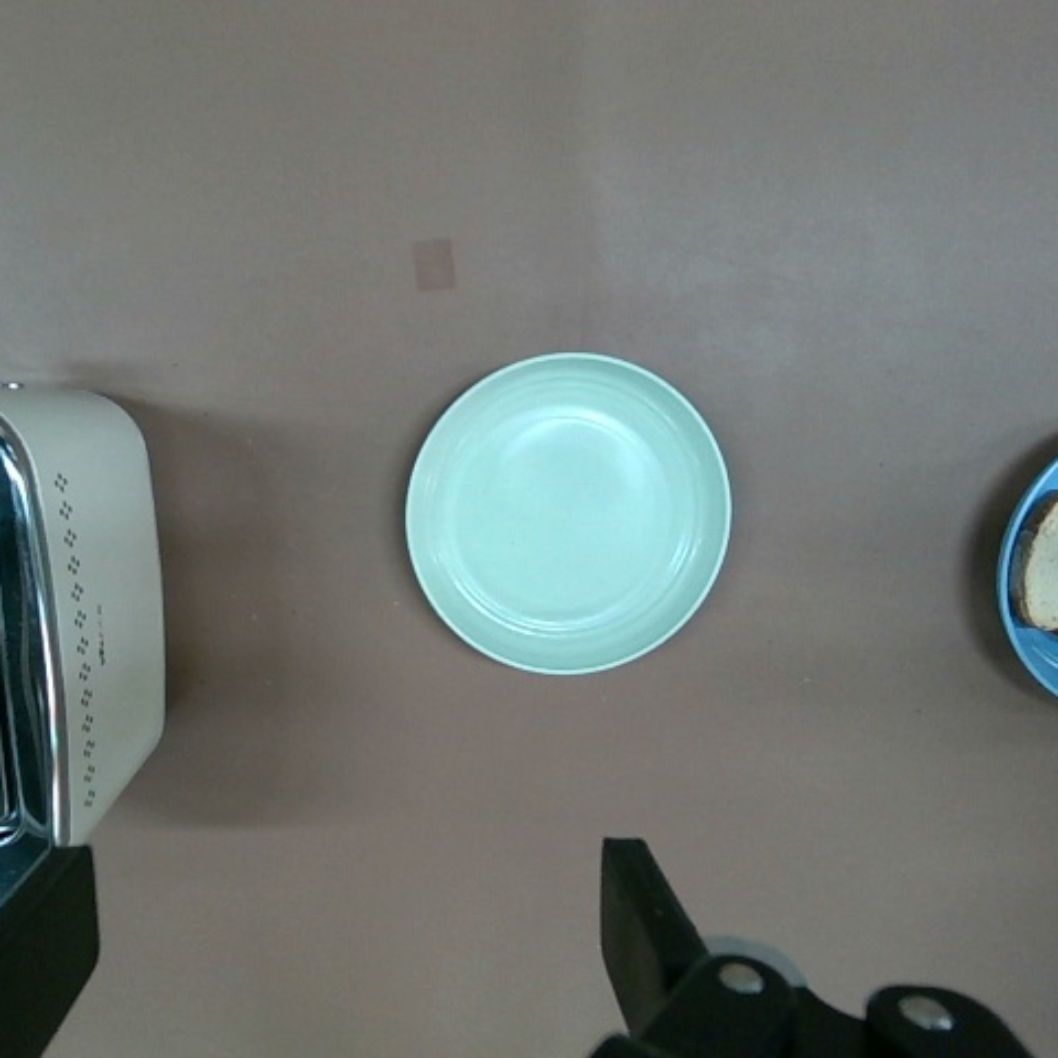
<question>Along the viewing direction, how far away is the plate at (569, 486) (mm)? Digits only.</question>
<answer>536</answer>
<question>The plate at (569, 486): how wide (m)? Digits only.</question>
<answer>0.20</answer>
